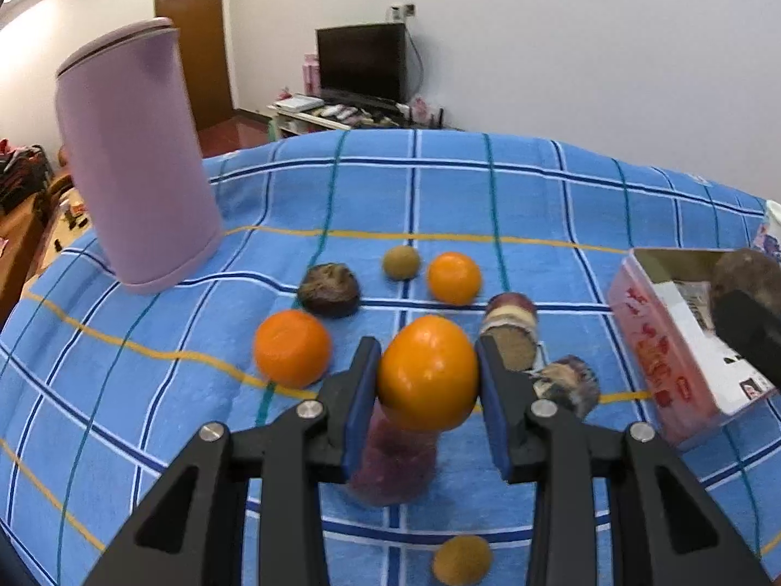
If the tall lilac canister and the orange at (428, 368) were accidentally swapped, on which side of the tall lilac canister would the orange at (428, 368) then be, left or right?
left
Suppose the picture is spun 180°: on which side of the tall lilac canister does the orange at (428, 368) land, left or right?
left
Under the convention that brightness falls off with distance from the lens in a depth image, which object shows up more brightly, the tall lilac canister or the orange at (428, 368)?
the orange
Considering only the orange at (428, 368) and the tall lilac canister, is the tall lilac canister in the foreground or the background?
the background
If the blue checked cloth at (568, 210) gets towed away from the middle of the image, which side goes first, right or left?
right
